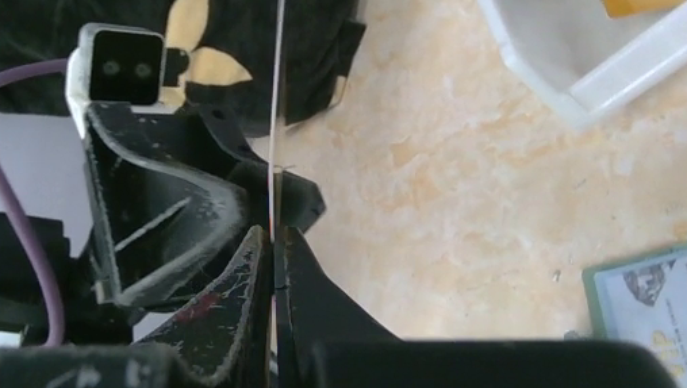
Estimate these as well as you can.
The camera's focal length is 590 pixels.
[INFO] more distant: pixel [660, 276] or pixel [529, 207]: pixel [529, 207]
[INFO] pixel [638, 189] observed depth: 381 mm
[INFO] distance camera to pixel [510, 25]: 396 mm
[INFO] measured distance pixel [529, 207] to pixel [510, 25]: 134 mm
[INFO] deeper of pixel [77, 223] and pixel [61, 12]: pixel [77, 223]
[INFO] 3D distance between pixel [452, 52] and pixel [77, 223]: 525 mm
[INFO] 3D distance between pixel [61, 12] and pixel [660, 276]: 540 mm
